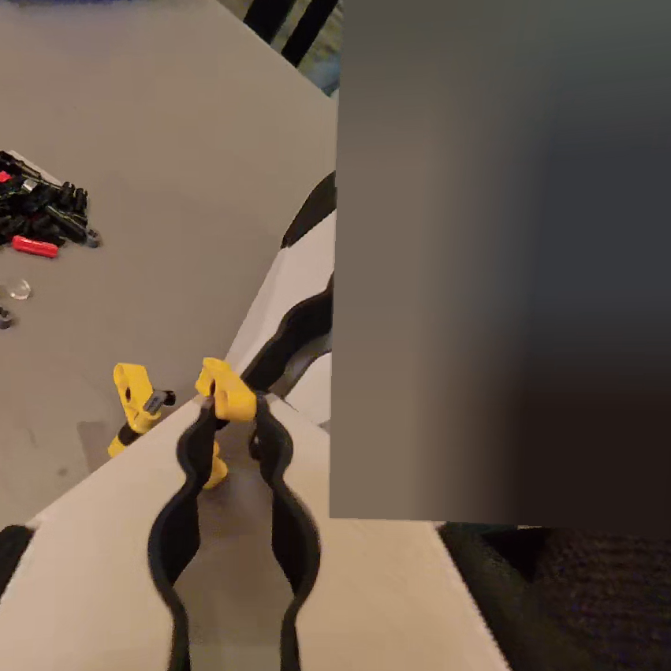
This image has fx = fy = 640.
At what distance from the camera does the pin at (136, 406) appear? ~18.4 cm.
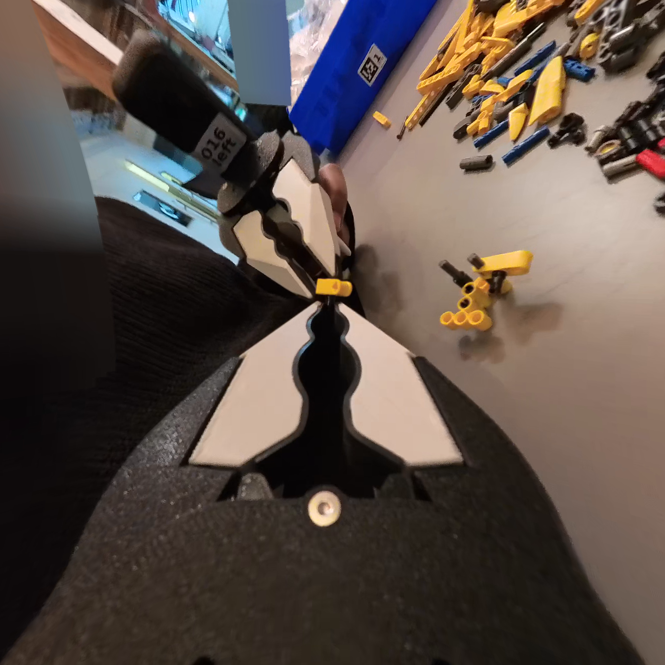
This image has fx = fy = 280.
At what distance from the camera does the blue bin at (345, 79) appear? ~43.9 cm.
